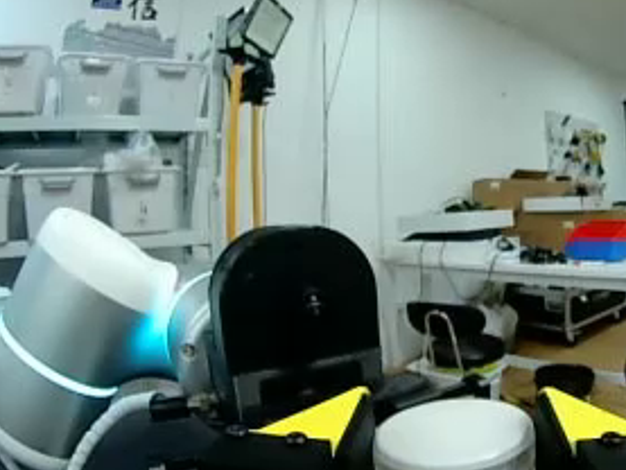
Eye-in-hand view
**the depth at the spot at pixel (134, 91)? No need to be exact. Write numbers in words.**
one hundred sixty-nine centimetres

**What distance is the spot at pixel (256, 168) from the camera at? No need to be exact. Write numbers in words.**
two hundred five centimetres

**Report the depth value at the spot at pixel (175, 25). No need to be exact. Write numbers in words.**
two hundred eighteen centimetres

**How much deeper does the spot at pixel (446, 44) sit in the image than the spot at pixel (600, 285)? No need to be exact. Write numbers in words.**
one hundred sixty centimetres

**What's the distance to the spot at pixel (272, 166) from the camera position? No need to be exact. Write numbers in words.**
two hundred forty-seven centimetres

